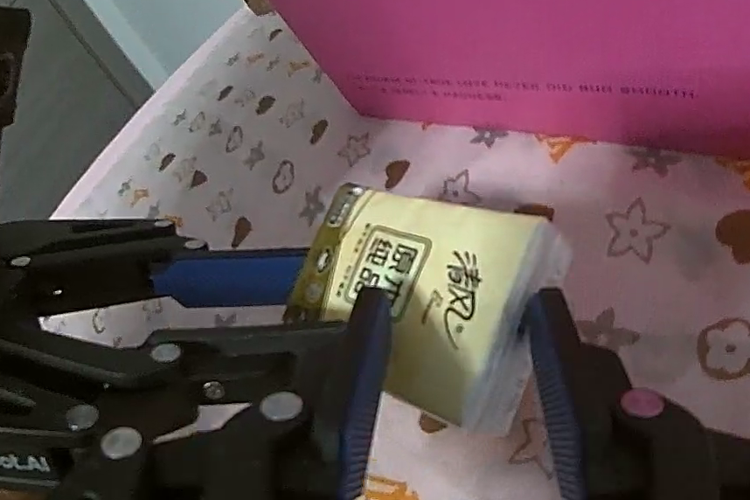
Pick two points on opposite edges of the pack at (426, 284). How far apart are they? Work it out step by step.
True size: about 5.0 cm
Edge pixels: (388, 392), (455, 204)
Size in pixels = sqrt((455 - 388)^2 + (392 - 204)^2) = 200 px
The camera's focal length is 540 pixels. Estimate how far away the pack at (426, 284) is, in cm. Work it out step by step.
Depth = focal length * true size / size in pixels = 540 * 5.0 / 200 = 13.5 cm
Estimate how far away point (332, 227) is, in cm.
15.5
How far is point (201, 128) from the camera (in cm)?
38.1
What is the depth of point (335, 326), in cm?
12.2
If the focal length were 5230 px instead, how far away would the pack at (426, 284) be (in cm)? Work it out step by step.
Depth = focal length * true size / size in pixels = 5230 * 5.0 / 200 = 130.8 cm
